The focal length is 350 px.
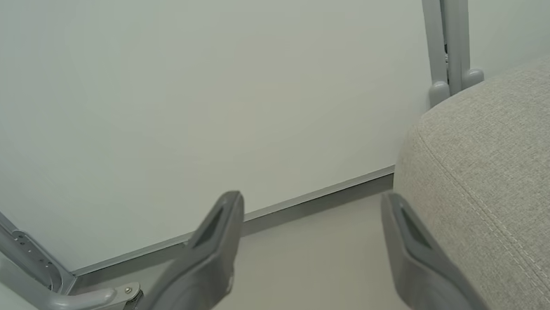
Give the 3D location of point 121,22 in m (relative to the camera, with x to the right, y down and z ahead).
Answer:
(-0.254, -0.219, 0.599)

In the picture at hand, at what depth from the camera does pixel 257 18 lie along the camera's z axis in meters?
0.603

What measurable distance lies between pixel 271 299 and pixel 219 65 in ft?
1.508

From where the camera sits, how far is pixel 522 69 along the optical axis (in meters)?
0.372

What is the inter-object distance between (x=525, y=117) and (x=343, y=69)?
0.383 m

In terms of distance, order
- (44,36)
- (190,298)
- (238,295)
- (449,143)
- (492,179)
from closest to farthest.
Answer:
(190,298), (492,179), (449,143), (44,36), (238,295)

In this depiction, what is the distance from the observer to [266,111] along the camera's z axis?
0.685m

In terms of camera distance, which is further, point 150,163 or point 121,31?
point 150,163

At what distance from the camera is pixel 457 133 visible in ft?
1.113

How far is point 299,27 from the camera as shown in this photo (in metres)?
0.612

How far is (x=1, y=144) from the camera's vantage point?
699mm

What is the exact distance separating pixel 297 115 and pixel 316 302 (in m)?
0.363

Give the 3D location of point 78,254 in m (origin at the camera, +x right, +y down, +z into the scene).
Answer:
(-0.476, 0.242, 0.852)

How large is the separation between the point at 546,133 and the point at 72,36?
684mm

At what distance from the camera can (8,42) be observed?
0.606 metres

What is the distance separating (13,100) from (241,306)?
58.0 cm

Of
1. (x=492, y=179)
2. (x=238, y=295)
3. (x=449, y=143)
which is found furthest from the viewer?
(x=238, y=295)

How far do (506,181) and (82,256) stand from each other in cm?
91.2

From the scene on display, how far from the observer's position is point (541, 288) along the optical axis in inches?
8.02

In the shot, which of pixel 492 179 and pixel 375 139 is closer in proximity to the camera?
pixel 492 179

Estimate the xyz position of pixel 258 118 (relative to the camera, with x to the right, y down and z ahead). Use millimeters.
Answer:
(-31, -71, 692)

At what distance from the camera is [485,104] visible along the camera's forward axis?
348mm

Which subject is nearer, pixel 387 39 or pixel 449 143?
pixel 449 143
